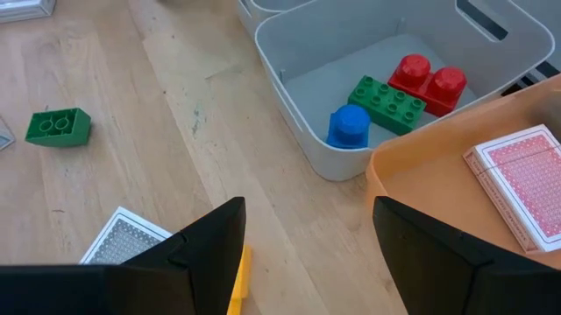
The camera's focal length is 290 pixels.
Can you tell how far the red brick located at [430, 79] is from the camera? Around 26.1 cm
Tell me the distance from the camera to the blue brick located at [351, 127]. Around 20.8 cm
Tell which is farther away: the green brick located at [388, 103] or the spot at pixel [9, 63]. The spot at pixel [9, 63]
